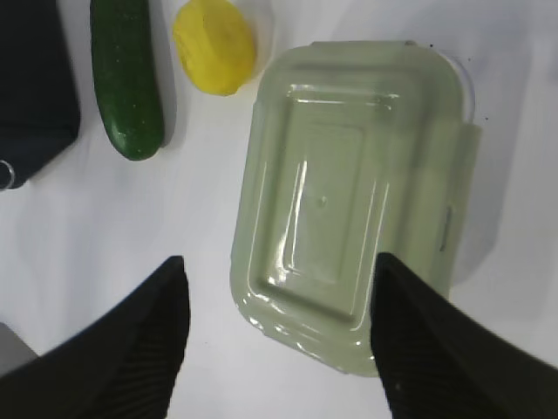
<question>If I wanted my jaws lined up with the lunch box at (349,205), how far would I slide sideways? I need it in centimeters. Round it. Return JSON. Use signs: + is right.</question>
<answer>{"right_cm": 3}</answer>
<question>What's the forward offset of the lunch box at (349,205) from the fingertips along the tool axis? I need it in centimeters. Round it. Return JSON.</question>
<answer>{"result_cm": 7}</answer>
